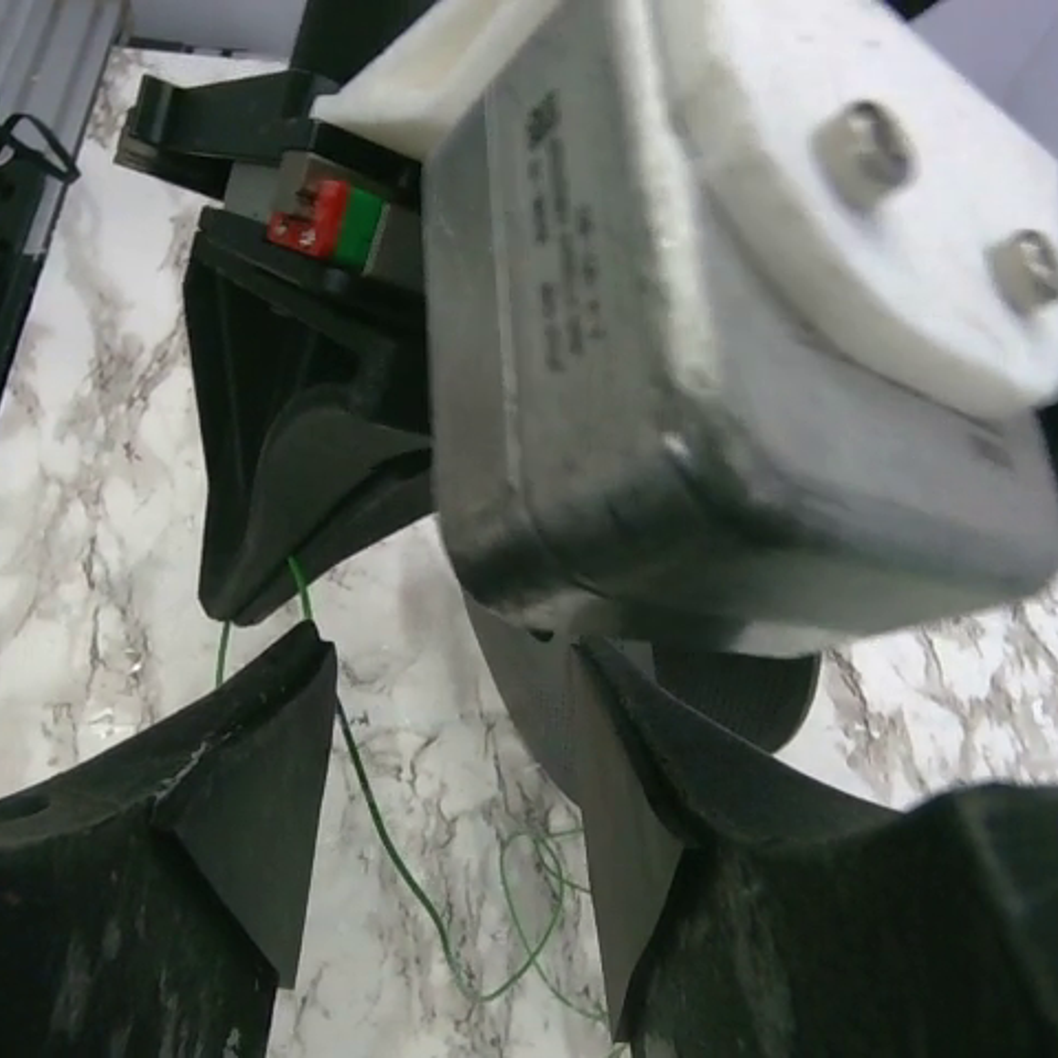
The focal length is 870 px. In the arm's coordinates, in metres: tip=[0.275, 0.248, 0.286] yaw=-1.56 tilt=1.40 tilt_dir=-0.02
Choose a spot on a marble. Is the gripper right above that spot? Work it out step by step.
Marble: pixel (73, 638)
Spot straight below the gripper: (446, 648)
Gap right in the picture ≈ -0.154 m
Gap up in the picture ≈ 0.113 m
Picture right, in the arm's axes = (cos(yaw), sin(yaw)) = (cos(-1.56), sin(-1.56)) = (0.011, -1.000)
Picture up, in the arm's axes = (-sin(yaw), cos(yaw)) = (1.000, 0.011)
Move = gap right × picture right + gap up × picture up = -0.154 × (0.011, -1.000) + 0.113 × (1.000, 0.011) = (0.111, 0.155) m
Target = tip + move = (0.275, 0.248) + (0.111, 0.155) = (0.386, 0.403) m
Distance to move = √(0.111² + 0.155²) = 0.191 m
Lined up (within 0.02 m)? 0.191 ≥ 0.02, so no
